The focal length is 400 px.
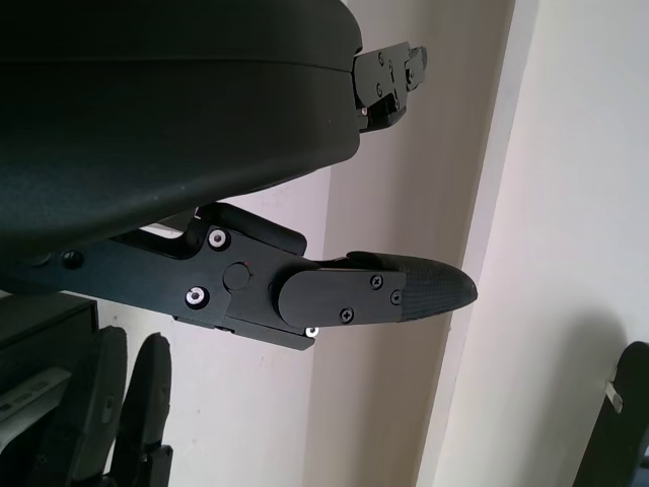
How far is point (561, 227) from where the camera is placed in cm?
38.9

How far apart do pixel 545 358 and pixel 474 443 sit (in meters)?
0.133

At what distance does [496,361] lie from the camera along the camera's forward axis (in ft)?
1.424

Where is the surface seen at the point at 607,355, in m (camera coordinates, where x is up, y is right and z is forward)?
(-0.124, 0.309, 0.428)

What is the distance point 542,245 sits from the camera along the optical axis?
1.294 ft

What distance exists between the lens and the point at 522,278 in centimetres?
40.5

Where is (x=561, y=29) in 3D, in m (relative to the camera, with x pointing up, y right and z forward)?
(0.182, 0.205, 0.340)

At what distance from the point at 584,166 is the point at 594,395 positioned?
0.854 ft

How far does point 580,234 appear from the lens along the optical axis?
391 mm

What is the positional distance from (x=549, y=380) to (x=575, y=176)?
228mm

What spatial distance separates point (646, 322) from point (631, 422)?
104 mm

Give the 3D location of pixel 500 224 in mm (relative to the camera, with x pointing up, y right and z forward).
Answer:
(16, 173, 389)

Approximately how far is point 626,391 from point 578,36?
0.354 m

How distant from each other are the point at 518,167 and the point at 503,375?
22.9 cm

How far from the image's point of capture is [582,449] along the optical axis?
46.5 centimetres

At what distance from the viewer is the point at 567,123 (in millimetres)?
362

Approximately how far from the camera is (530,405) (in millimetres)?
450

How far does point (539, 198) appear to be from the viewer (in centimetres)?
38.1
